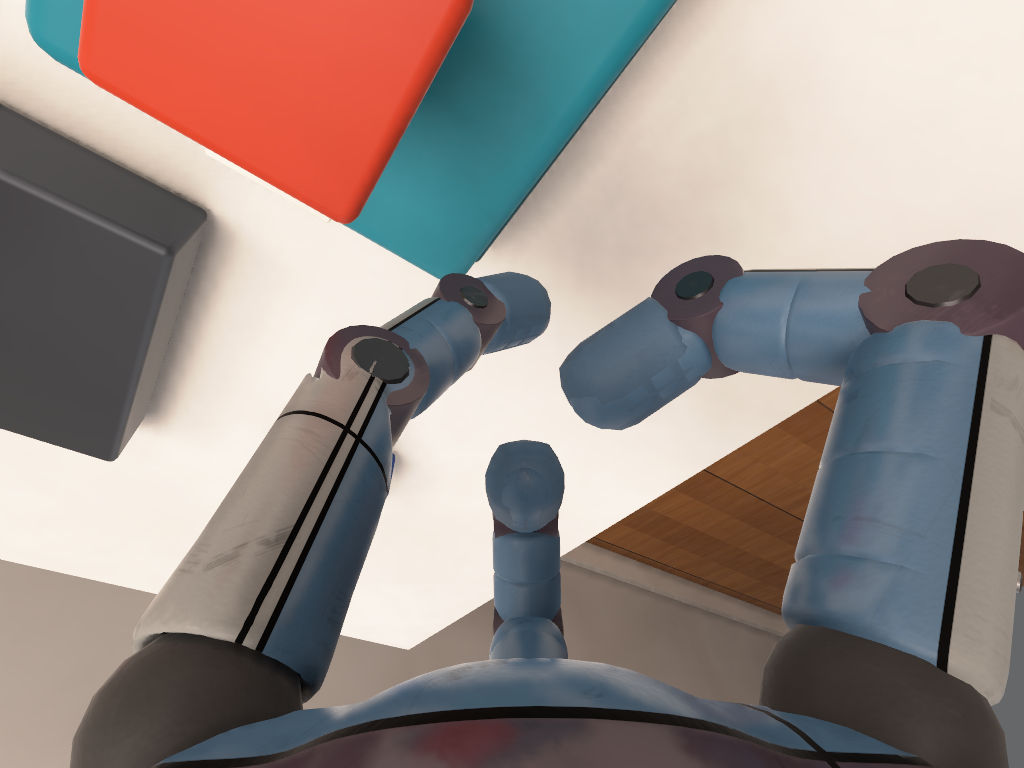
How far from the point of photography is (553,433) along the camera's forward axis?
1.180ft

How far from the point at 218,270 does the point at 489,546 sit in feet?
1.050

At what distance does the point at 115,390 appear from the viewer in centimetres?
27.2

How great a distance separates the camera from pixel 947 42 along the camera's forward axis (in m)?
0.197

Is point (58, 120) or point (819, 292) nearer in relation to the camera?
point (819, 292)

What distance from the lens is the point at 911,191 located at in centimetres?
23.8

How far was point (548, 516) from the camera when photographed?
120 millimetres

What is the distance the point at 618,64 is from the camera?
133 mm

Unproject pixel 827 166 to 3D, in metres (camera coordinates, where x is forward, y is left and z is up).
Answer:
(0.230, -0.140, 0.097)

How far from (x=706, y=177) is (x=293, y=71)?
203 millimetres

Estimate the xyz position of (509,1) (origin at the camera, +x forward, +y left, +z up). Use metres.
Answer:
(0.123, 0.001, 0.091)

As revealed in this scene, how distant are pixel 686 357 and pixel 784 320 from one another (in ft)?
0.054

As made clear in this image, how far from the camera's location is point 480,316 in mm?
108

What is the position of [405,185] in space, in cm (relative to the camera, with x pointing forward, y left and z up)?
(15.4, 3.2, 5.9)

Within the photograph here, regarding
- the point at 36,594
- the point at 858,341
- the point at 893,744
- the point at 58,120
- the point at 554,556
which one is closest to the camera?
the point at 893,744

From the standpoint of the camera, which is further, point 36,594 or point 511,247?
point 36,594

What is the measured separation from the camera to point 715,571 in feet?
6.995

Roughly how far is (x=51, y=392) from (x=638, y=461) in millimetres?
358

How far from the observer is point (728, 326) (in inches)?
3.27

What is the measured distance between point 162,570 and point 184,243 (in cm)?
42.1

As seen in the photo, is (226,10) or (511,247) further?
(511,247)

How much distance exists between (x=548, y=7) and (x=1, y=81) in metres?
0.229

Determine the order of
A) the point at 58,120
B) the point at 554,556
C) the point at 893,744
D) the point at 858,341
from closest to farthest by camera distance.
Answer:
the point at 893,744
the point at 858,341
the point at 554,556
the point at 58,120
